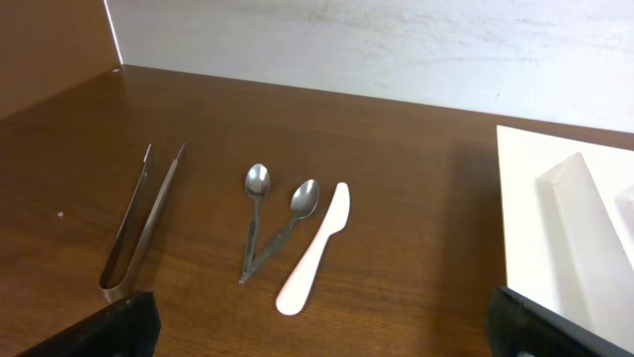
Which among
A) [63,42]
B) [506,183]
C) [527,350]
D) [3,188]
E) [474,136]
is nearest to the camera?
[527,350]

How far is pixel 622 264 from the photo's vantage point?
260mm

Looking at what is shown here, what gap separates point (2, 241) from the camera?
0.319 m

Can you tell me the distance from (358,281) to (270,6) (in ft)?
1.566

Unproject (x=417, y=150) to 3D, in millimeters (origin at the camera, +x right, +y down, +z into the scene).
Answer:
(138, -39, 474)

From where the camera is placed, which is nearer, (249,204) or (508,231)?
(508,231)

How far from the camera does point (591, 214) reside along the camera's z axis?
322mm

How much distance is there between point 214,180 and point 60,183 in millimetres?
168

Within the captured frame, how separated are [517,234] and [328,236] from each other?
16.7 cm

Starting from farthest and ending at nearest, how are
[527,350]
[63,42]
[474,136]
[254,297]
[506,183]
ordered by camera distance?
[63,42] > [474,136] > [506,183] > [254,297] > [527,350]

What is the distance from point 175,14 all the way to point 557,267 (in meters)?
0.680

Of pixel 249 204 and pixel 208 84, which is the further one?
pixel 208 84

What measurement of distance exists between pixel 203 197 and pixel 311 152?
0.501 feet

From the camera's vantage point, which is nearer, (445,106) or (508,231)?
(508,231)

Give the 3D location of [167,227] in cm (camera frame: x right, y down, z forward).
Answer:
(-14.6, 4.8, 34.0)

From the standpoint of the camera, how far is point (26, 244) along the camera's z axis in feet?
1.038

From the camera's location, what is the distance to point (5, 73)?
19.58 inches

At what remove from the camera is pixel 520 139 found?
0.411 metres

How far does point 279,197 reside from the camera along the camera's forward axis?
38.4 centimetres

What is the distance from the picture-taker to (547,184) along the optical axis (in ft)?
1.354

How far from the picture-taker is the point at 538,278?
0.301m

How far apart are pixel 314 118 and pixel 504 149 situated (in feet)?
0.893

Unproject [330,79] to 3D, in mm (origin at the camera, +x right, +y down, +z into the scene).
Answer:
(24, -175, 619)
